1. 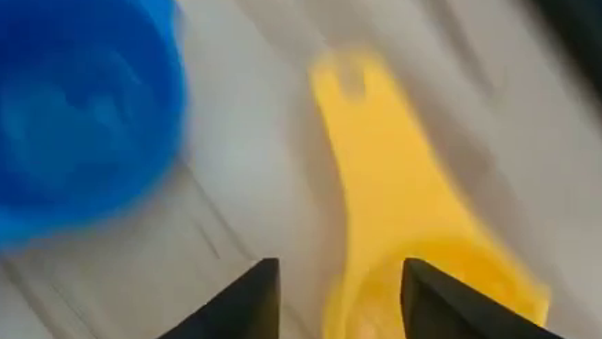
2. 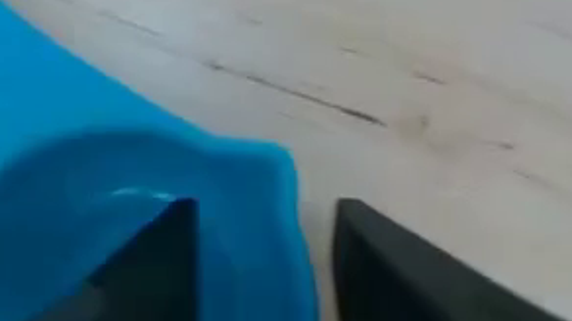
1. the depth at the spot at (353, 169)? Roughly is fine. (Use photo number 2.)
131 mm
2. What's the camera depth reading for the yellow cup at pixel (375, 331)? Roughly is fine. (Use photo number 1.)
160 mm
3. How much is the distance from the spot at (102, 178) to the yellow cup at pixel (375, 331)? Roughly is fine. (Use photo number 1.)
113 mm
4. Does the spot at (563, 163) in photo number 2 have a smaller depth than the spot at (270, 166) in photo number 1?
yes
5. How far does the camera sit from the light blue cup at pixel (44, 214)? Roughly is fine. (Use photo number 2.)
104 mm
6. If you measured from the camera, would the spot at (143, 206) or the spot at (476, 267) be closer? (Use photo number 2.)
the spot at (143, 206)
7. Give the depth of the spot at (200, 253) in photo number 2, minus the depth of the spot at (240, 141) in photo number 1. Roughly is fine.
-65 mm
